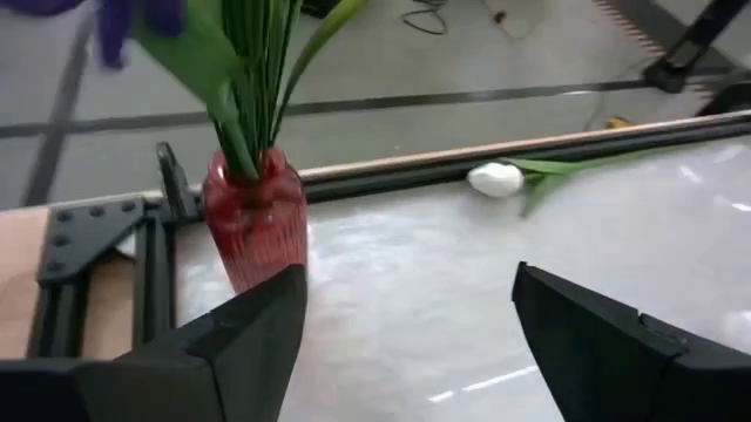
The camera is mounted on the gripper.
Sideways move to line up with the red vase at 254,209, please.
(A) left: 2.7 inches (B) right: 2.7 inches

A

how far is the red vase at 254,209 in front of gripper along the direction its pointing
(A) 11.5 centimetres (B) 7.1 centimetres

B

